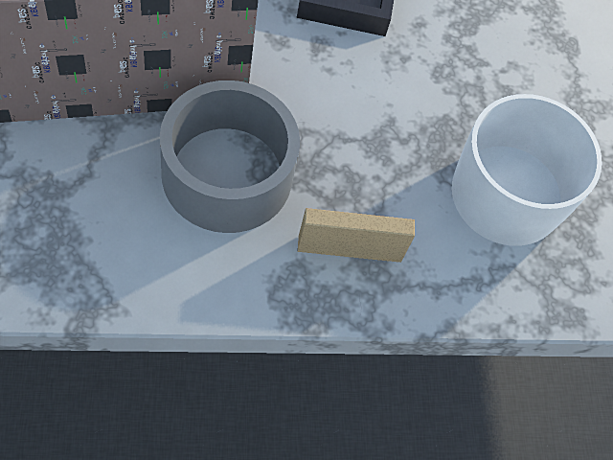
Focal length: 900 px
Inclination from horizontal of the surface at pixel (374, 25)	90 degrees
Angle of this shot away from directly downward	27 degrees
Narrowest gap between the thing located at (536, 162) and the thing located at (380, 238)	49 millimeters
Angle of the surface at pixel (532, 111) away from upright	1 degree
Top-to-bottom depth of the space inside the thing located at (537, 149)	58 millimeters
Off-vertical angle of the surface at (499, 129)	4 degrees
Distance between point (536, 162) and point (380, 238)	153 millimeters
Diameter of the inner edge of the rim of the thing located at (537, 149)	82 millimeters
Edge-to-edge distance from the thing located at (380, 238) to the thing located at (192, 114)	22 millimeters
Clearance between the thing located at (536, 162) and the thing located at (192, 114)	112 millimeters
